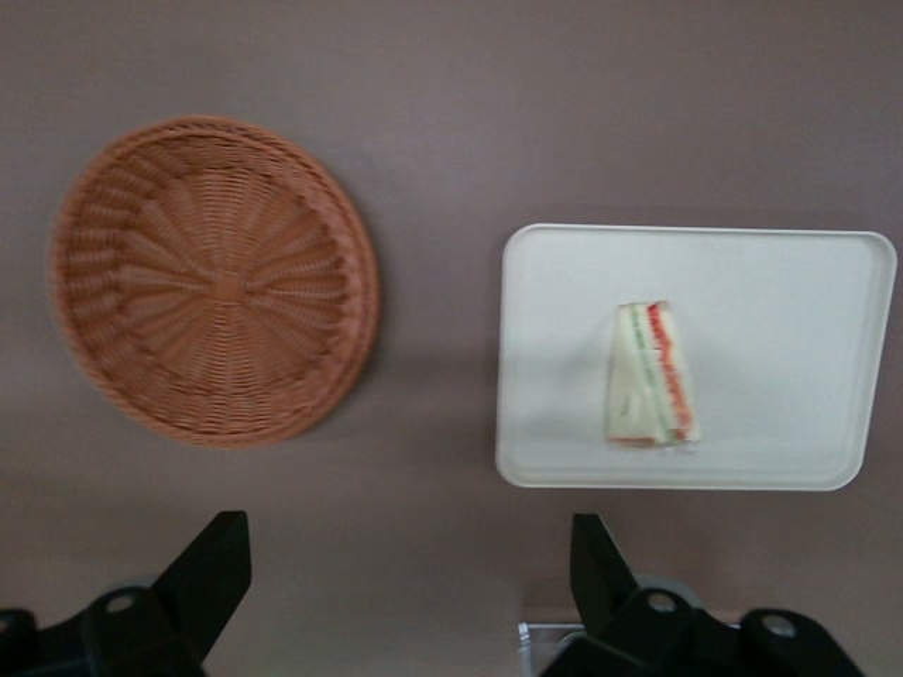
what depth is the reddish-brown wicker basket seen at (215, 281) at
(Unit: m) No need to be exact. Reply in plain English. From where the picture was taken, the reddish-brown wicker basket seen at (215, 281) is about 0.52 meters away.
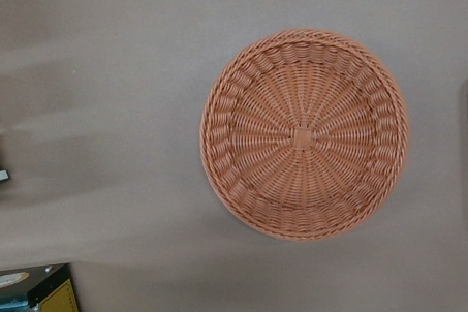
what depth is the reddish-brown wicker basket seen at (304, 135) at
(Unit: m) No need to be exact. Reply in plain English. From where the picture was taken, the reddish-brown wicker basket seen at (304, 135) is about 0.60 meters away.
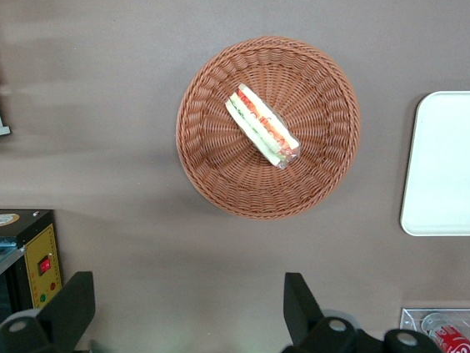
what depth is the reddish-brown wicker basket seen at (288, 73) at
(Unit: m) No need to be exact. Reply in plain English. From where the picture was taken, the reddish-brown wicker basket seen at (288, 73) is about 0.53 meters away.
